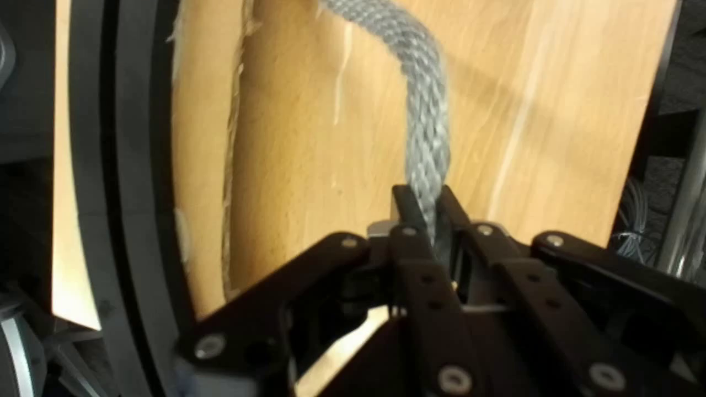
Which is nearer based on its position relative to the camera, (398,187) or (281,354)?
(281,354)

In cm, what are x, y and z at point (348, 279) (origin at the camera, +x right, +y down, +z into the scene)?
(-0.2, 2.3, 11.6)

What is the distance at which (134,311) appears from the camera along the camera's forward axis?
27.5 centimetres

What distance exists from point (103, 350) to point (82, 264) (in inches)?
61.53

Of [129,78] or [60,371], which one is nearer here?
[129,78]

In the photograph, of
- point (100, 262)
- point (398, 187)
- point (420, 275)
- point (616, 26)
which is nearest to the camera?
point (420, 275)

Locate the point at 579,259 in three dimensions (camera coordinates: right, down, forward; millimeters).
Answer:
(62, 16, 111)

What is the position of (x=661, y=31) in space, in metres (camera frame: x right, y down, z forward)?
(0.175, -0.097, 0.231)

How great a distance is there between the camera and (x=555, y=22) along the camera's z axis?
24.5cm

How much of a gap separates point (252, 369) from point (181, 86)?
0.224 m

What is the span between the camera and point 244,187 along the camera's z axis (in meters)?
0.322

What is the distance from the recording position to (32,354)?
4.023 ft

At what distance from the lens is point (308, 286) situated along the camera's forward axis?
0.324ft

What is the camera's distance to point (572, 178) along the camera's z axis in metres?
0.254

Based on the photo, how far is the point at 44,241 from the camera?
5.465ft

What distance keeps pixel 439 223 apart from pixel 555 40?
16.5 centimetres

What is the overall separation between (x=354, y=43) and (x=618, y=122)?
0.174 metres

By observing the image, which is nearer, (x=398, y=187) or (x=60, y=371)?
(x=398, y=187)

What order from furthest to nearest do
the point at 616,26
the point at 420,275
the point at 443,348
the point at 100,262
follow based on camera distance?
the point at 100,262, the point at 616,26, the point at 420,275, the point at 443,348

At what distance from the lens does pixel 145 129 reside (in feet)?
0.816

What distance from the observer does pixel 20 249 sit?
1712mm

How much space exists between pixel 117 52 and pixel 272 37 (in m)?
0.103

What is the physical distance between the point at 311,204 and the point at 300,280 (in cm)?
20.7
